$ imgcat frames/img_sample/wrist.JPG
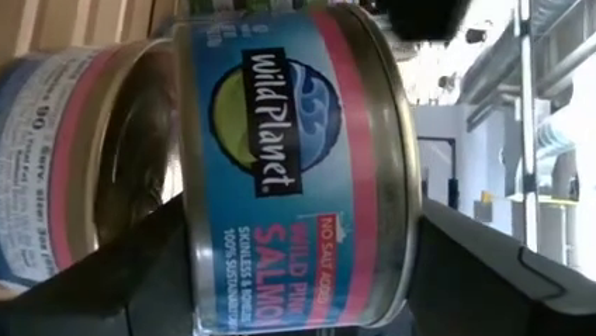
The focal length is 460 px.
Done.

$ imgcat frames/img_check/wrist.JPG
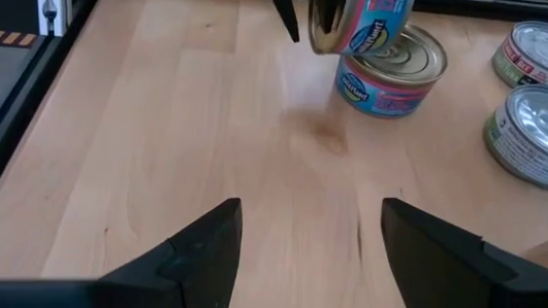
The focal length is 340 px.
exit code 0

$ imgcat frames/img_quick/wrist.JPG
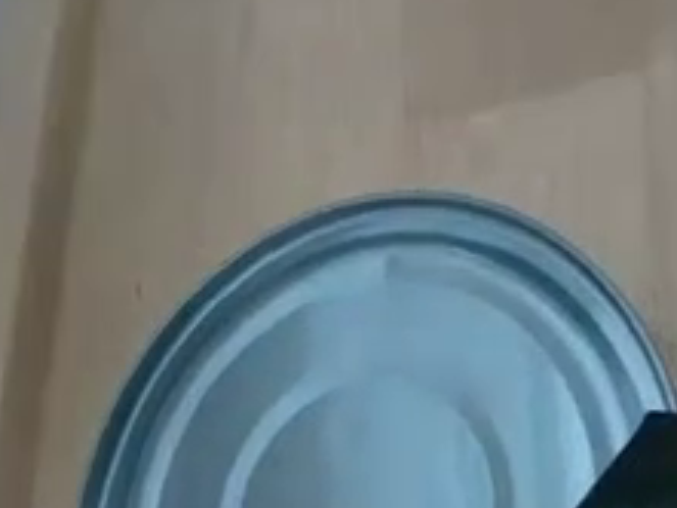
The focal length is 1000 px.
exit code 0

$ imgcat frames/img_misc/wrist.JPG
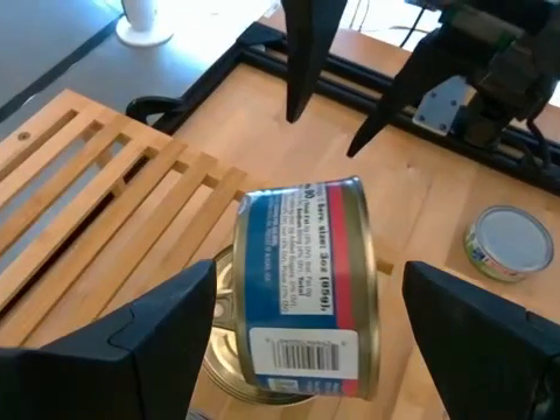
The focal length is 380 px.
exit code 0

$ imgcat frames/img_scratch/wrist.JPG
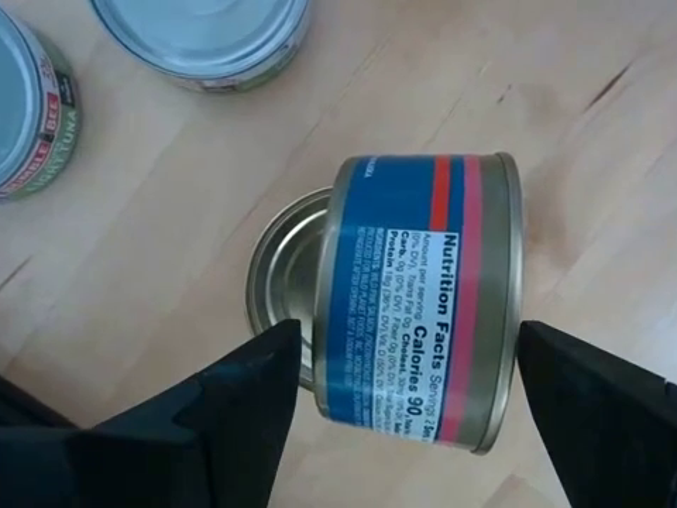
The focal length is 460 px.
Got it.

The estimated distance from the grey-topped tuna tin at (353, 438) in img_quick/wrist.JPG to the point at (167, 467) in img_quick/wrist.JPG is 27 mm.
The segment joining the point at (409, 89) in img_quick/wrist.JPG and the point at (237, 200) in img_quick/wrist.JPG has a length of 39 mm.
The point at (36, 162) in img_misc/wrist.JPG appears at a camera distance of 260 mm.
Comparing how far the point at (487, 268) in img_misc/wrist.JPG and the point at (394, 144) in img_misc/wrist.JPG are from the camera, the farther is the point at (394, 144) in img_misc/wrist.JPG.
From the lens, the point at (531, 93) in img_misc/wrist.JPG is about 413 mm away.
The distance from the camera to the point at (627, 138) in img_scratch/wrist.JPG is 210 mm.
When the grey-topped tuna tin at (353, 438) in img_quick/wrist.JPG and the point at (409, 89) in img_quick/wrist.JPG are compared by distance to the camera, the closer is the grey-topped tuna tin at (353, 438) in img_quick/wrist.JPG.
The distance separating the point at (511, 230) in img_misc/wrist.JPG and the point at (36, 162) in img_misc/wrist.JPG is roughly 485 mm.
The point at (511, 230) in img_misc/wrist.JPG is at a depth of 449 mm.
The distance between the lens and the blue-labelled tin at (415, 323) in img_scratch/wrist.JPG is 97 mm.
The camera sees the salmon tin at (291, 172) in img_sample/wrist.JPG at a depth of 85 mm.
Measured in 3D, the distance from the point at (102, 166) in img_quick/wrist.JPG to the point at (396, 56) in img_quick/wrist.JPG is 68 mm.
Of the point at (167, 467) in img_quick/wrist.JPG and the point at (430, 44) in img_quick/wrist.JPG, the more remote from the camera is the point at (430, 44) in img_quick/wrist.JPG.
